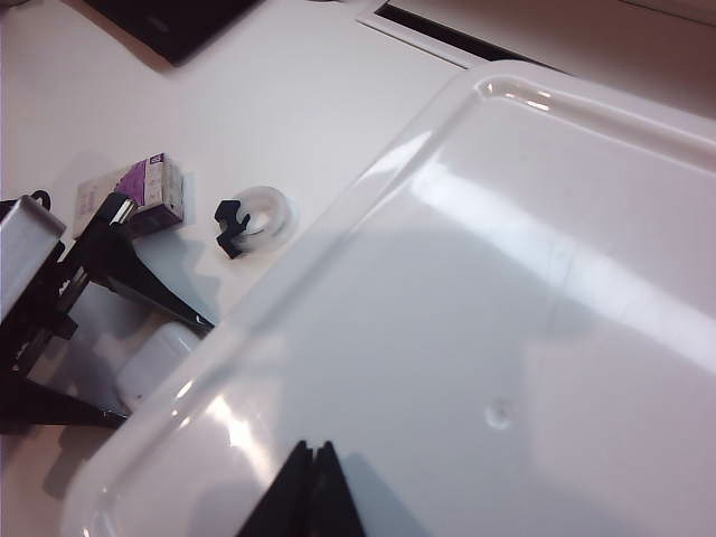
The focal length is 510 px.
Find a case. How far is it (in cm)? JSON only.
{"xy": [152, 367], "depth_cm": 30.7}
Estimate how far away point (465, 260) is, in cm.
29.6
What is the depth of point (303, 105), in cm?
41.2
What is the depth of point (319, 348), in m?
0.297
